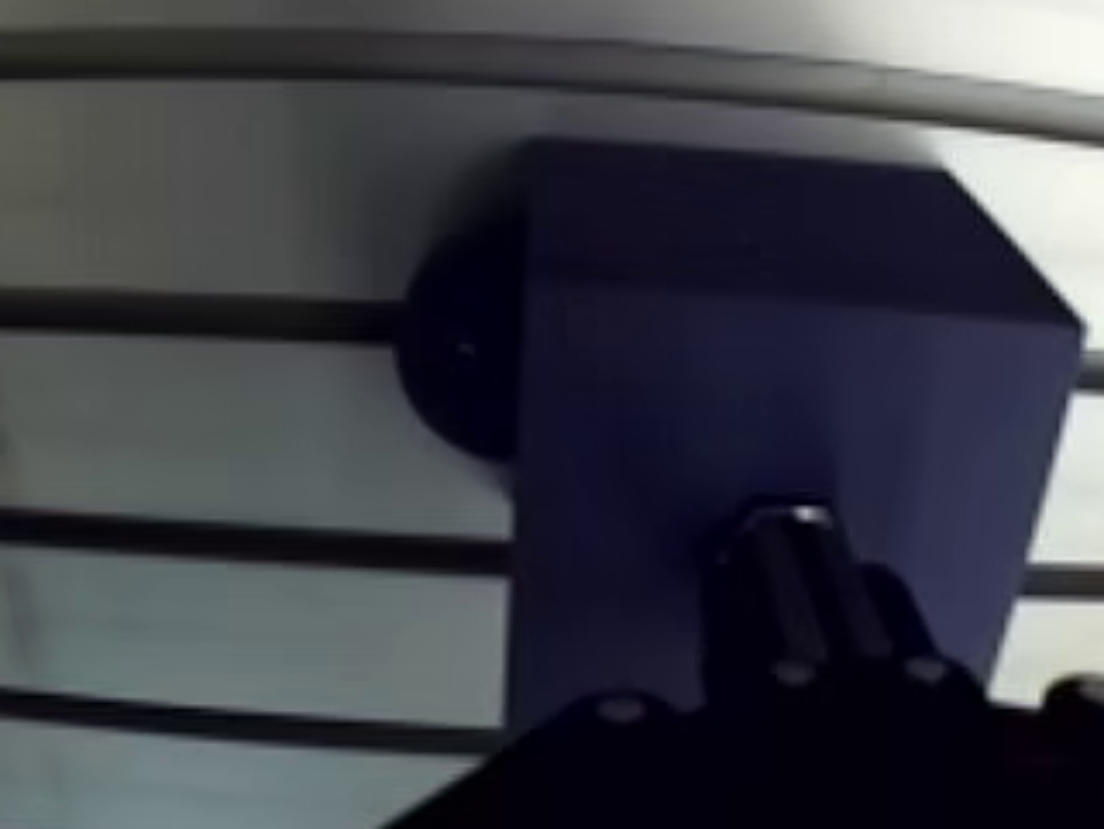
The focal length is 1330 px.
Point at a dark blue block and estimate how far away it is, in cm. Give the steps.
Pixel: (799, 338)
Edges: (521, 433), (1054, 444)
Span in pixels = √((1054 − 521)² + (444 − 433)²) = 533 px
Physical span ≈ 7.3 cm
Depth = focal length × physical span ÷ span in pixels = 1330 × 7.3 ÷ 533 = 18.2 cm
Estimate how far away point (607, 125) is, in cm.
22.3
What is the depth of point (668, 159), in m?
0.216
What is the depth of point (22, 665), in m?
0.280
